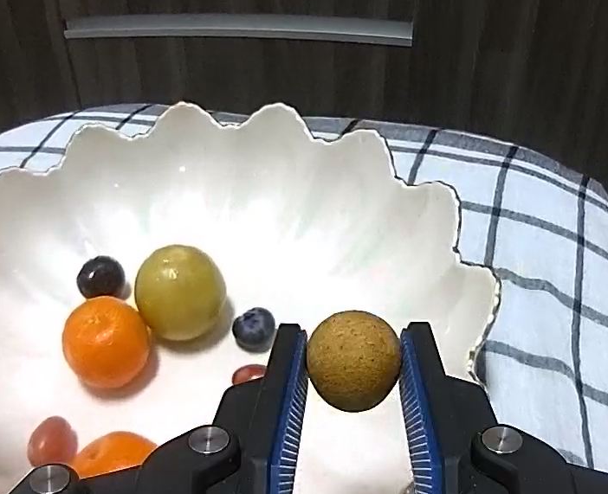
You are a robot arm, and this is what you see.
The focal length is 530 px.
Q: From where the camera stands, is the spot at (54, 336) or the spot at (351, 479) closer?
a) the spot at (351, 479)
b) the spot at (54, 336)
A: a)
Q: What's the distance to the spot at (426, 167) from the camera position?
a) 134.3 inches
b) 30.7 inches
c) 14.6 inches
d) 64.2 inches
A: c)
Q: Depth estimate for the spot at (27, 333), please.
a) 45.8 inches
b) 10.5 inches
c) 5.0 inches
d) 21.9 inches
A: b)
